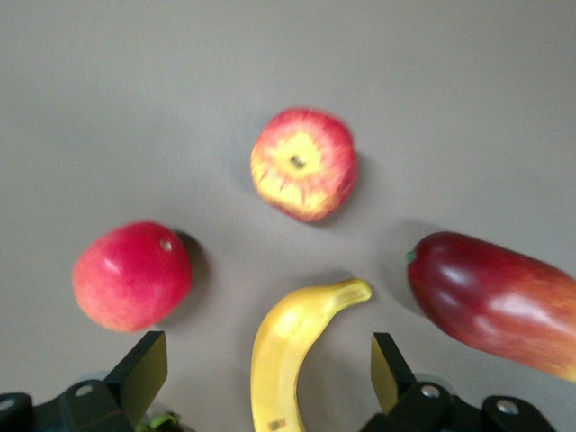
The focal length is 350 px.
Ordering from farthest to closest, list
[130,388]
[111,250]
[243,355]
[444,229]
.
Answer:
[243,355], [444,229], [111,250], [130,388]

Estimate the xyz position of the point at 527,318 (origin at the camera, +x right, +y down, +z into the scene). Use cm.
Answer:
(12.9, 5.3, 18.8)

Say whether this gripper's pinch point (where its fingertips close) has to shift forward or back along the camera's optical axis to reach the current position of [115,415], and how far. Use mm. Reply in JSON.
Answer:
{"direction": "back", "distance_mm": 77}

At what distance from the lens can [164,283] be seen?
234mm

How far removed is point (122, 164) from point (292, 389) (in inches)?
9.05

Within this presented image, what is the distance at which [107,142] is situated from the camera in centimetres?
30.6

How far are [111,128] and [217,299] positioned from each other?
0.583ft

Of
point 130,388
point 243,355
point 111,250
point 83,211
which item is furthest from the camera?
point 83,211

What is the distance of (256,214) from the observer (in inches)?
10.96

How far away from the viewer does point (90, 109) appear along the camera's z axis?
0.311 m

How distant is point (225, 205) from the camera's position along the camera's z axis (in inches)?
11.15

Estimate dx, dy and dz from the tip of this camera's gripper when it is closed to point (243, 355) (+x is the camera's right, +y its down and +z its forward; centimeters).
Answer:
(-2.7, 4.5, 11.1)

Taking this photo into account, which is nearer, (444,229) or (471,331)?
(471,331)

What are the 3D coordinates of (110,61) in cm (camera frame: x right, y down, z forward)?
(-16.1, -14.1, 30.9)

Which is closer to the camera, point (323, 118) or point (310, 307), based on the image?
point (323, 118)

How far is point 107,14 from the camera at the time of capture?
1.022 ft

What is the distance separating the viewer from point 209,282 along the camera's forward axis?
283 millimetres

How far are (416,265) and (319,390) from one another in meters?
0.125

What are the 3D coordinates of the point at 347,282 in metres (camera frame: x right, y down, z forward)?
(0.040, 0.044, 0.247)

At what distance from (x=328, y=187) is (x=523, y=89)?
6.45 inches

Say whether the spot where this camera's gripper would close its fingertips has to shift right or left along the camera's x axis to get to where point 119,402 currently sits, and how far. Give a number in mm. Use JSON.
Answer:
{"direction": "left", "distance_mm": 45}

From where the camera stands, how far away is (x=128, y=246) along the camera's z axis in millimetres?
231

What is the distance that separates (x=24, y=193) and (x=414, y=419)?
37.0 centimetres

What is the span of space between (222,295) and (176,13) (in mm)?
243

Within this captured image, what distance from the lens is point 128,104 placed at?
11.95 inches

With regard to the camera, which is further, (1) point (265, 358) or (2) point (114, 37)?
(2) point (114, 37)

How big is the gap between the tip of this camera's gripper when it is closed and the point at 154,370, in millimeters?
51
